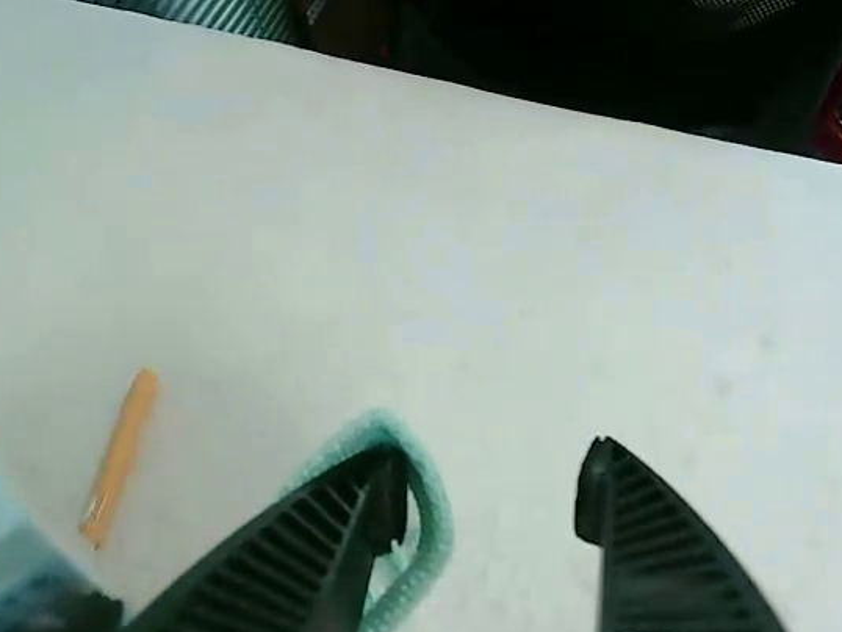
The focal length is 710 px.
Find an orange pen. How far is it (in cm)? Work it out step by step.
Location: (118, 452)
Endpoints: (88, 542), (151, 371)
Span in the image = sqrt((151 - 88)^2 + (542 - 371)^2) = 182 px
Real span ≈ 8.2 cm
Depth = focal length * real span / span in the image = 710 * 8.2 / 182 = 32.0 cm
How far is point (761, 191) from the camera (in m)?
0.379
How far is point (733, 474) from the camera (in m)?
0.317
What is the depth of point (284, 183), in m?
0.396
